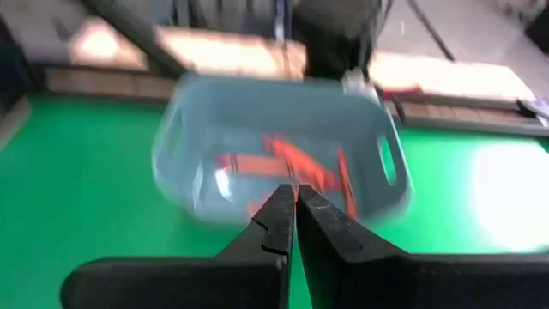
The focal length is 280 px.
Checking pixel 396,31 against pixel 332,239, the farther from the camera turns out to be pixel 396,31.
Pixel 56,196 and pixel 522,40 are 345.8 centimeters apart.
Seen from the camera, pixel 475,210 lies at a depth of 31.2 centimeters.
